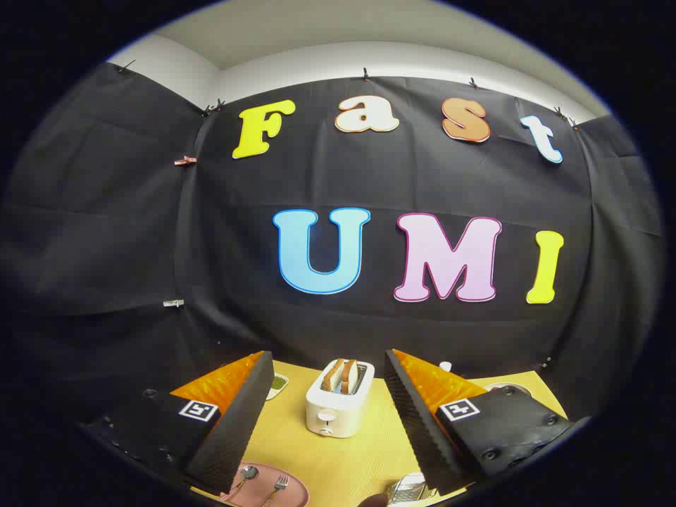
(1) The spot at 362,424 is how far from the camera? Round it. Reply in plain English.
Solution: The spot at 362,424 lies at roughly 45 centimeters from the camera.
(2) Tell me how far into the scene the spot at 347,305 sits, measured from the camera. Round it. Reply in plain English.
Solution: The distance from the camera to the spot at 347,305 is 77 centimeters.
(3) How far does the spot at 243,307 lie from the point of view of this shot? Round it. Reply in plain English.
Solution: The distance between the lens and the spot at 243,307 is 88 centimeters.
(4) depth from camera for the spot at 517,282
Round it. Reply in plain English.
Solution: The spot at 517,282 lies at roughly 60 centimeters from the camera.
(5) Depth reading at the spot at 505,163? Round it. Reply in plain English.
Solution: The spot at 505,163 appears at a camera distance of 63 centimeters.
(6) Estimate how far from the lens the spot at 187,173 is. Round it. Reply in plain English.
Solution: In camera coordinates, the spot at 187,173 has a depth of 94 centimeters.
